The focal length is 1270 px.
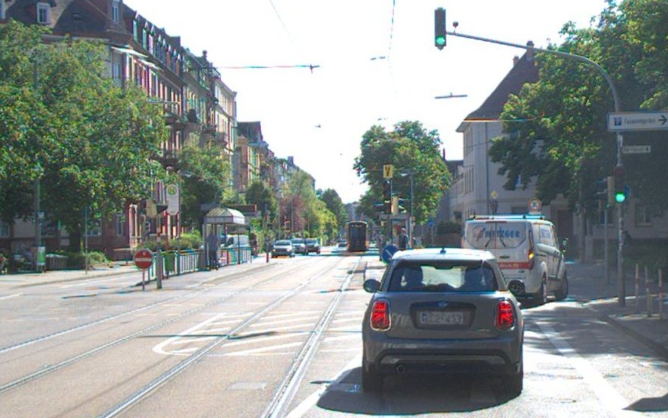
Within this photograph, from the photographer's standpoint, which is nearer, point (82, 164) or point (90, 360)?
point (90, 360)

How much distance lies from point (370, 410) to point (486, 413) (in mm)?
1040

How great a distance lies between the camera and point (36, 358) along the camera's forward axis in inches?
661

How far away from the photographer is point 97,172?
68.5m

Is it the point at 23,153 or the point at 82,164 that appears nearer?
the point at 23,153

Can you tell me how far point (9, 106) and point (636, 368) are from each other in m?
46.6

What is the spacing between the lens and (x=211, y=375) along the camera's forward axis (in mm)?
14120

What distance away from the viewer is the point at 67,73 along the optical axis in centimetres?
7222

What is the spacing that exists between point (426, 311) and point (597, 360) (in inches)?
178

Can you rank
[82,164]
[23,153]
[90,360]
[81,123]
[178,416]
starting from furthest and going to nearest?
1. [82,164]
2. [81,123]
3. [23,153]
4. [90,360]
5. [178,416]

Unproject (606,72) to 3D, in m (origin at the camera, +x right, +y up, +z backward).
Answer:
(10.07, 4.84, -46.34)

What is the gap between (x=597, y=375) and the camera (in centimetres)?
1432

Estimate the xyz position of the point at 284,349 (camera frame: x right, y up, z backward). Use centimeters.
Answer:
(-67, -180, -1729)

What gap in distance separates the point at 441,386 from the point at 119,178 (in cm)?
6292

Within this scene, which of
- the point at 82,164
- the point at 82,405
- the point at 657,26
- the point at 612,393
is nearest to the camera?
the point at 82,405

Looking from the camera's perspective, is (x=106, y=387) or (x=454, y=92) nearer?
(x=106, y=387)

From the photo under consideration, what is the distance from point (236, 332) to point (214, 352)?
11.0 ft

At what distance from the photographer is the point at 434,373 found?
46.6ft

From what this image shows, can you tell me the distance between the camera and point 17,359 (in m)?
16.9

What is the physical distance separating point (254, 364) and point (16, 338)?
683 cm

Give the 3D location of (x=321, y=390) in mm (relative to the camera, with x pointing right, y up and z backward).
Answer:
(-115, -1702, -12594)

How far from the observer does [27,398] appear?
40.8ft

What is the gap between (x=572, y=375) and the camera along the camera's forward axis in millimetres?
14230
